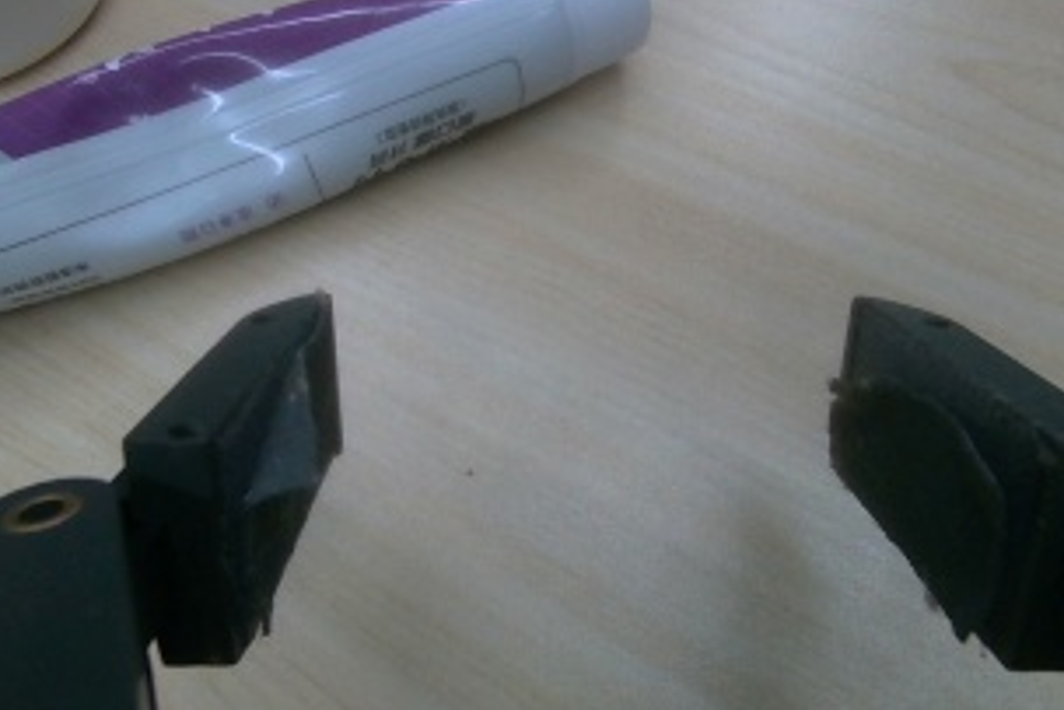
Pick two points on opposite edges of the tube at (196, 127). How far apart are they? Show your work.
Physical size ≈ 3.6 cm
Edge pixels: (167, 44), (235, 235)
Size in the image = √((235 − 167)² + (235 − 44)²) = 203 px
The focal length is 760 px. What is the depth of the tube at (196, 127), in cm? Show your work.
Distance from the camera = focal length × physical size ÷ size in the image = 760 × 3.6 ÷ 203 = 13.5 cm
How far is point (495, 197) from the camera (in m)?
0.156
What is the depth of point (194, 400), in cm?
7.0
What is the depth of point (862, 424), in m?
0.087
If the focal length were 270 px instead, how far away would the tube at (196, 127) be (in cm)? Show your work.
Distance from the camera = focal length × physical size ÷ size in the image = 270 × 3.6 ÷ 203 = 4.8 cm
